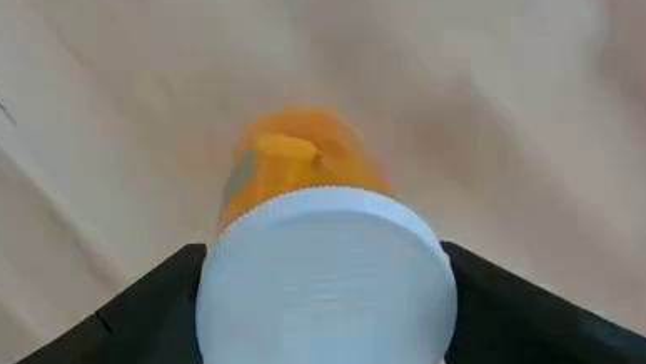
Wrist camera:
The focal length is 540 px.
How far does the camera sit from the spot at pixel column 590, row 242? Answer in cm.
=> 18.2
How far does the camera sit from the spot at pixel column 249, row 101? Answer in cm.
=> 17.9
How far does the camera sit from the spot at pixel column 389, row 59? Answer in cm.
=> 17.5
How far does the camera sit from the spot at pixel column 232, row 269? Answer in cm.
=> 8.3
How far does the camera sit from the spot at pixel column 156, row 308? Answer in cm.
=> 7.4
